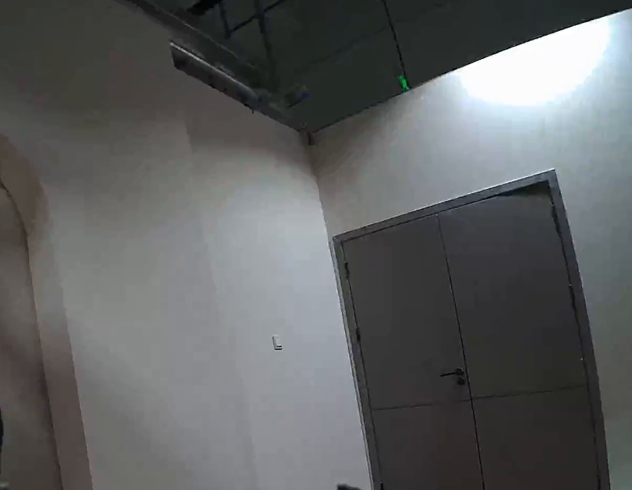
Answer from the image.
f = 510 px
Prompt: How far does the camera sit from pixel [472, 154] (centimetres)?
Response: 394.8 centimetres.

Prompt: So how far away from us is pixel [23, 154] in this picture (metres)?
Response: 1.639 metres.

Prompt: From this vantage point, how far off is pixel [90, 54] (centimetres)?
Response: 212.2 centimetres.

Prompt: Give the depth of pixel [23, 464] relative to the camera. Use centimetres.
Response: 142.6 centimetres.

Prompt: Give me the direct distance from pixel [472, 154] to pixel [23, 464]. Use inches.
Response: 138.4 inches.

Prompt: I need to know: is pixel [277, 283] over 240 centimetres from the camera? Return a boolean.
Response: True

